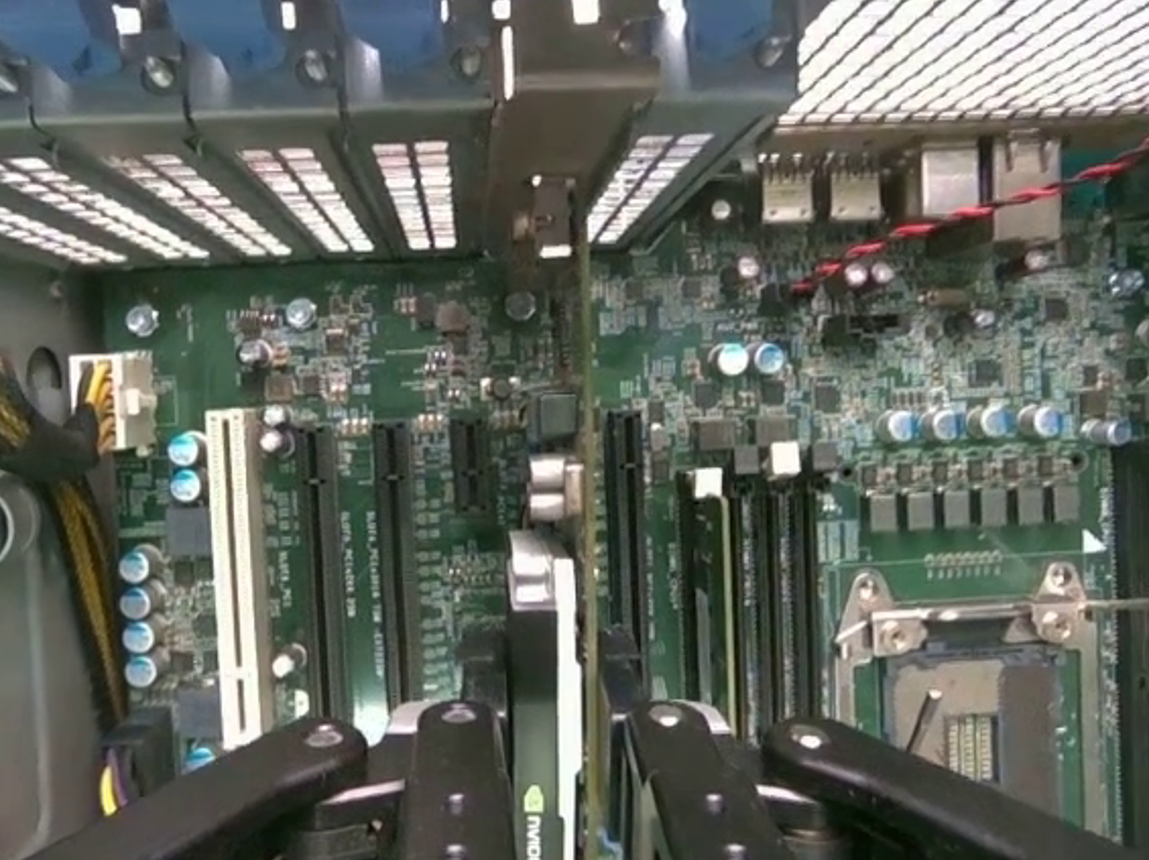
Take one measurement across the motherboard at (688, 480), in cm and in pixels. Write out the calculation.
Physical span ≈ 26.7 cm
Opposite edges: (158, 442), (1111, 512)
Span in the image = √((1111 − 158)² + (512 − 442)²) = 956 px
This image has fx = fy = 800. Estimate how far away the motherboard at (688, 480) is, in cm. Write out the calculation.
Depth = focal length × physical span / span in the image = 800 × 26.7 / 956 = 22.3 cm
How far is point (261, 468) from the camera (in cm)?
21.2
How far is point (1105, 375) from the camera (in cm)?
22.5
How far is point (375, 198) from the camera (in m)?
0.152
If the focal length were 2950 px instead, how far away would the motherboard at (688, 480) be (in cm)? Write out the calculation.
Depth = focal length × physical span / span in the image = 2950 × 26.7 / 956 = 82.4 cm
